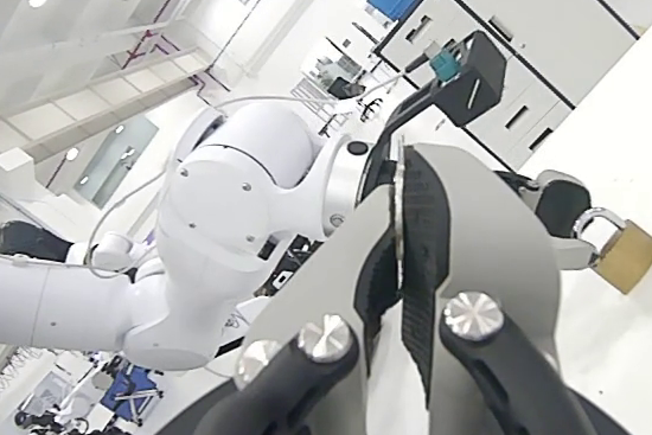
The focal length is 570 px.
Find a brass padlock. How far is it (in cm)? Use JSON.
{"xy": [631, 248], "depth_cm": 38.5}
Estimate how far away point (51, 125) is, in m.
5.45
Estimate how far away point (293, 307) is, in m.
0.10
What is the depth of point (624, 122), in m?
0.56
